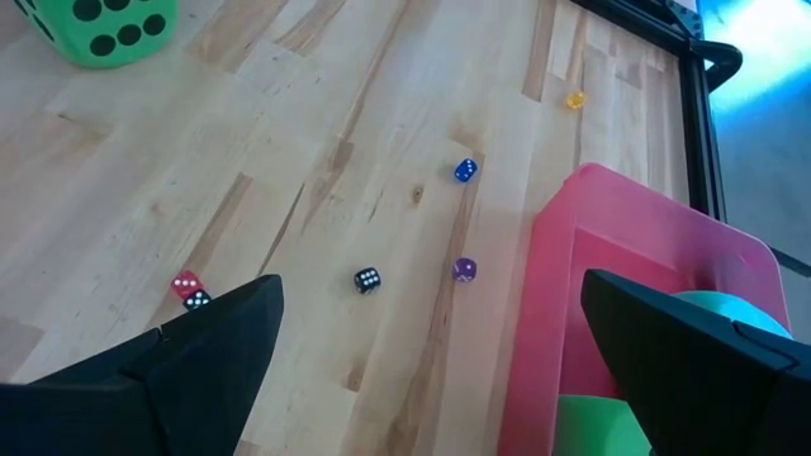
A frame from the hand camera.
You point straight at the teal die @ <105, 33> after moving 214 mm left and 82 mm up.
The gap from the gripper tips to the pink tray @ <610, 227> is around 298 mm.
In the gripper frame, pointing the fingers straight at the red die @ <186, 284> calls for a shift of 140 mm left and 63 mm down.
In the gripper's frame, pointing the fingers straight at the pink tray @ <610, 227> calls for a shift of 167 mm right and 69 mm down.
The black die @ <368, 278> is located 171 mm from the end effector's fingertips.
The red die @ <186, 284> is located 197 mm from the end effector's fingertips.
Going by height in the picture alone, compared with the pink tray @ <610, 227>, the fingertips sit lower.
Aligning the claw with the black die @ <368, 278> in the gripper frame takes 34 mm left and 73 mm down.
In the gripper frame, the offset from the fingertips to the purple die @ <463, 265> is 33 mm right, 77 mm down and 180 mm forward.
